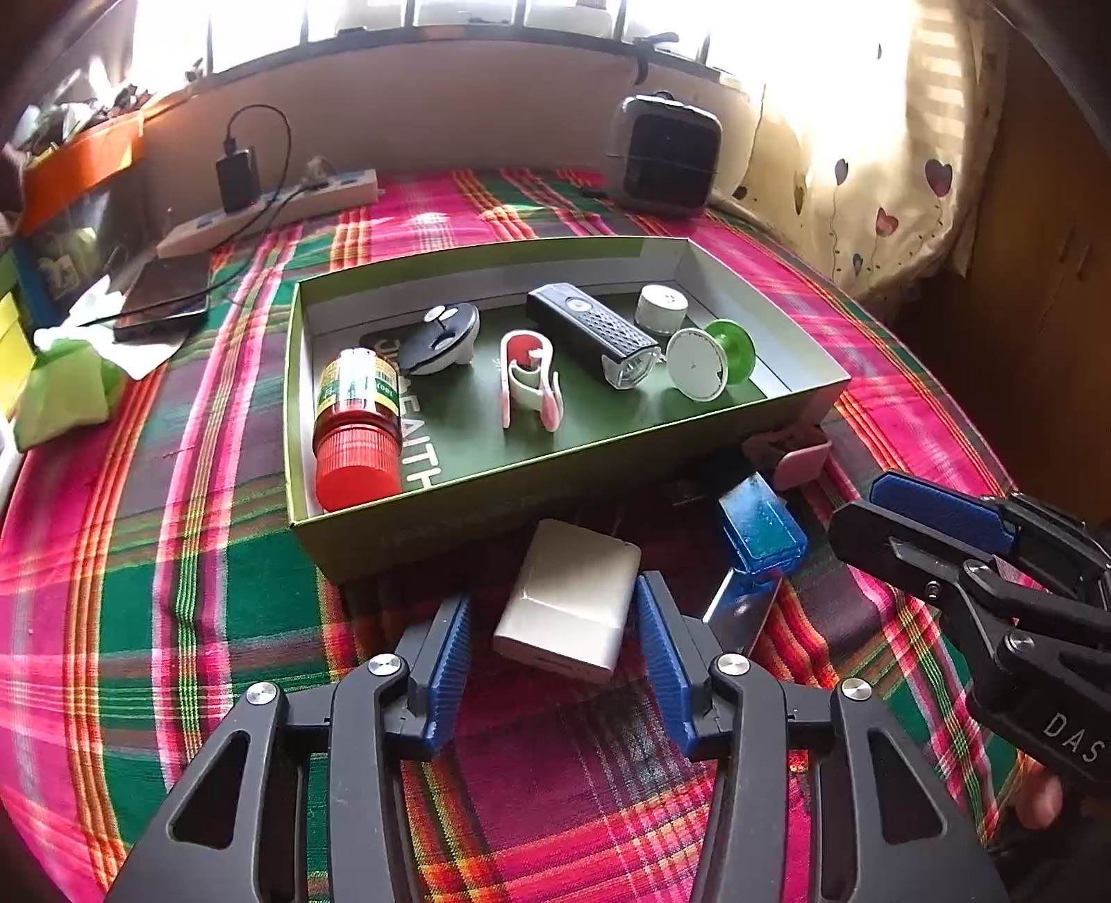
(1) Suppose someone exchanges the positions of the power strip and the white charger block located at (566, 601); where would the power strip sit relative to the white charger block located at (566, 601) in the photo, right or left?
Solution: right
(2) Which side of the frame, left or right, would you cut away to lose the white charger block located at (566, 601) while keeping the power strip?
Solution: right
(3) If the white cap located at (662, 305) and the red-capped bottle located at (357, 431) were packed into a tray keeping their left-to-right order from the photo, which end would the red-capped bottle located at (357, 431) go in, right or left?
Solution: left
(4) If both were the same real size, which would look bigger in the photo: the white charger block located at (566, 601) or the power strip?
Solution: the white charger block
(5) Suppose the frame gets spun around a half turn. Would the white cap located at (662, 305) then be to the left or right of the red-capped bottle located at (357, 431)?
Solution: left
